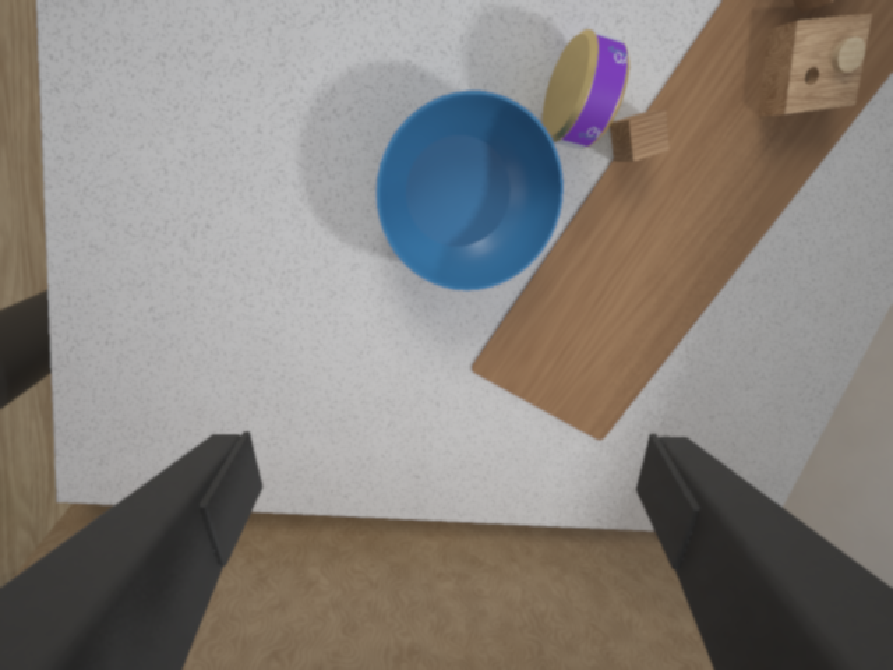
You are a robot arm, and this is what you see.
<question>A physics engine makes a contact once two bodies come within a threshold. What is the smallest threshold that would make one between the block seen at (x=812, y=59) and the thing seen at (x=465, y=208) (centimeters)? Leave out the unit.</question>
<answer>23.6</answer>
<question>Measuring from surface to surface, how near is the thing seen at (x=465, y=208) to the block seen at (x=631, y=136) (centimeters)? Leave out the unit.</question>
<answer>7.8</answer>
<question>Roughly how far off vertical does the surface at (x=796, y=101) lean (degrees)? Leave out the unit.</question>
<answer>90</answer>
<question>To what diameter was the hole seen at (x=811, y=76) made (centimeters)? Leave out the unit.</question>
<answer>1.5</answer>
